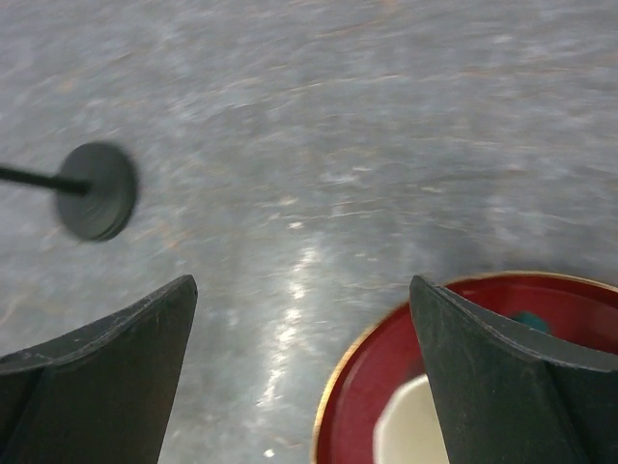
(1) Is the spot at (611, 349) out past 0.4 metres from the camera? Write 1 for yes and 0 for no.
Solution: 0
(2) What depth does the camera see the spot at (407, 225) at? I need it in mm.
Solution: It's about 310 millimetres away.
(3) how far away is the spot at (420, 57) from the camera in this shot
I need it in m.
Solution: The depth is 0.318 metres.
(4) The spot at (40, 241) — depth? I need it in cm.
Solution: Around 44.8 centimetres.
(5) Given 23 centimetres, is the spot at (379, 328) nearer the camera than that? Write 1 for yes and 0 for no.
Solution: 0
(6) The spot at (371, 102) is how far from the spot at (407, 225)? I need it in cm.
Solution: approx 11.2 centimetres
